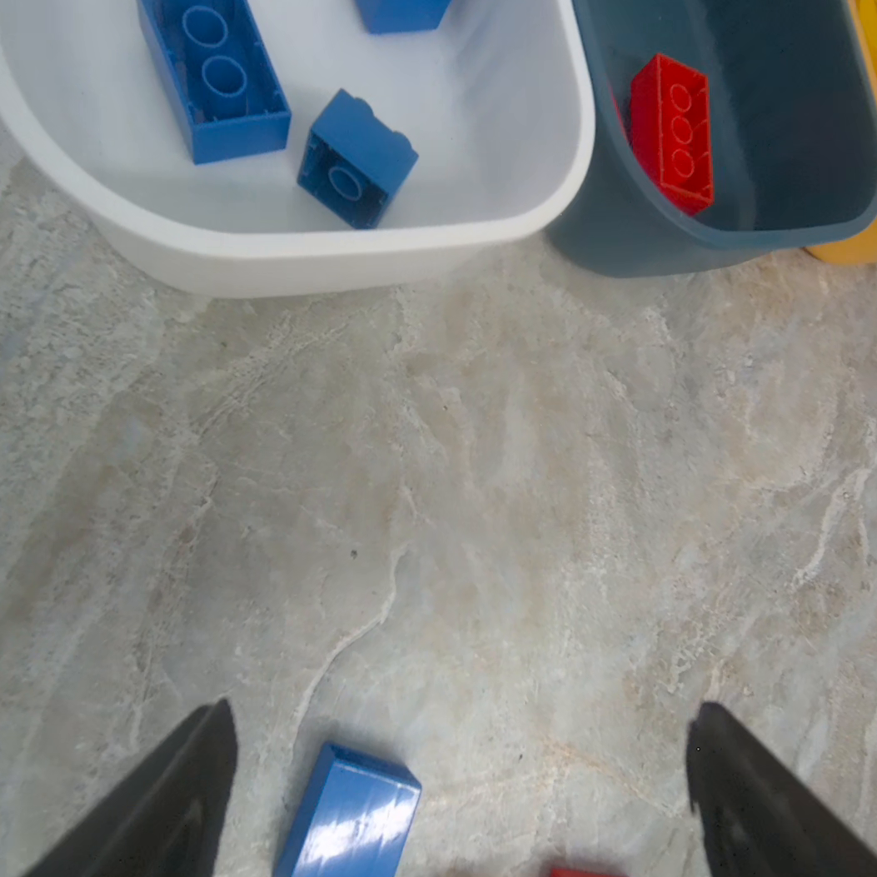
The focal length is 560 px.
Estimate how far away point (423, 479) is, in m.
0.210
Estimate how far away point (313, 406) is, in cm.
19.8
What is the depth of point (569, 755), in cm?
21.7
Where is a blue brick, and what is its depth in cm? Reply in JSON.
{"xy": [349, 821], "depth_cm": 16.9}
